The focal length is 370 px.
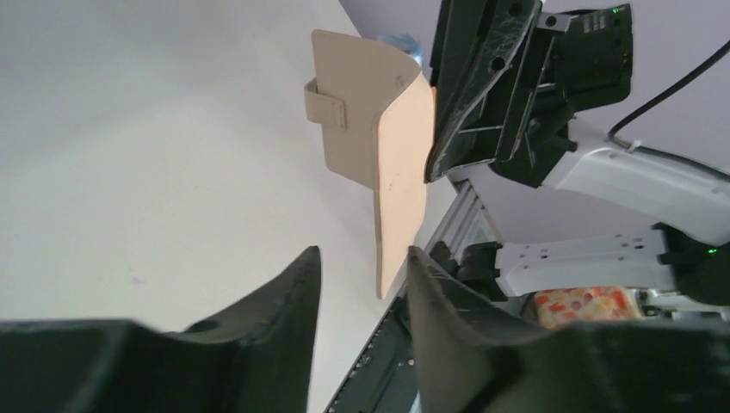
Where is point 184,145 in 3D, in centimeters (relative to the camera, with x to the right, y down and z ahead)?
(-20.7, -7.1, 41.9)

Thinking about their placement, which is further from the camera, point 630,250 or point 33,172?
point 630,250

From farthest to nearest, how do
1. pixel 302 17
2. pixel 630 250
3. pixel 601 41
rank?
pixel 302 17 > pixel 630 250 > pixel 601 41

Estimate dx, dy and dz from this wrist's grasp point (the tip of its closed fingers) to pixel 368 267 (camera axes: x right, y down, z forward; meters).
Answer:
(0.005, 0.073, 0.417)

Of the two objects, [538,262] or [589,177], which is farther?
[538,262]

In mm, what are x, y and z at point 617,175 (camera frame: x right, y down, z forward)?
(232, -30, 339)

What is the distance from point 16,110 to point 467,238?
27.87 inches

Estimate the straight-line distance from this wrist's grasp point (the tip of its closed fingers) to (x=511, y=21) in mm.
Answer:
163

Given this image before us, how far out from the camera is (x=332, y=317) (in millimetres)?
496

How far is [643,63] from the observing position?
585mm

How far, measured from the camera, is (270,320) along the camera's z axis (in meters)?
0.076

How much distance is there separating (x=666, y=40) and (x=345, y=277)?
60.2cm

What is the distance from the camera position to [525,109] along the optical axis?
0.240 metres

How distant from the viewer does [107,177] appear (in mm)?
357

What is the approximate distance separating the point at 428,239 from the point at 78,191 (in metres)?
0.524

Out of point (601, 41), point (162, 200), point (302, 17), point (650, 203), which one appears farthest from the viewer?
point (302, 17)

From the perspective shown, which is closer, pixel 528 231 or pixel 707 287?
pixel 707 287

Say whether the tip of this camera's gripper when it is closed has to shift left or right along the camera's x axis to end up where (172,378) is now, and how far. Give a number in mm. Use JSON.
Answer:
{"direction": "left", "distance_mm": 20}

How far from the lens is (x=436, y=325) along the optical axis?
7.9 centimetres

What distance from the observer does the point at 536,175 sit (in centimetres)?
35.0

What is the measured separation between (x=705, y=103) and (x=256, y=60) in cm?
69.0

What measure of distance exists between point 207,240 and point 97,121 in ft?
0.518

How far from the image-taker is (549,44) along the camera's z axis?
227mm

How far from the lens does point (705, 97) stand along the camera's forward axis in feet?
1.867

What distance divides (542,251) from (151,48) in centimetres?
54.7

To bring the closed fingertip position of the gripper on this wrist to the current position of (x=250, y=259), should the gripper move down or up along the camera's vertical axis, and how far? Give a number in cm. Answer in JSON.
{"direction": "down", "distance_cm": 4.3}

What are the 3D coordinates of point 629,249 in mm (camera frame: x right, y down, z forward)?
(306, 48, 426)
